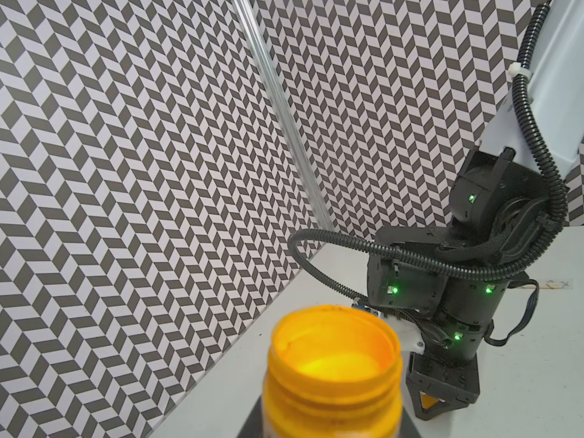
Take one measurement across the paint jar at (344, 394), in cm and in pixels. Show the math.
Real size ≈ 3.0 cm
Endpoints: (262, 394), (400, 394)
Size in the image = 400 - 262 = 138 px
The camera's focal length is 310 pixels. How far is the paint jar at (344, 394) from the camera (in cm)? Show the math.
Distance from the camera = focal length * real size / size in the image = 310 * 3.0 / 138 = 6.7 cm
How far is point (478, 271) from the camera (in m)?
0.245
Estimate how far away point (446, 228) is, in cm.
29.0
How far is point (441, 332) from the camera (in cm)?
29.5
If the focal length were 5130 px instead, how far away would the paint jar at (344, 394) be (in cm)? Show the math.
Distance from the camera = focal length * real size / size in the image = 5130 * 3.0 / 138 = 111.5 cm
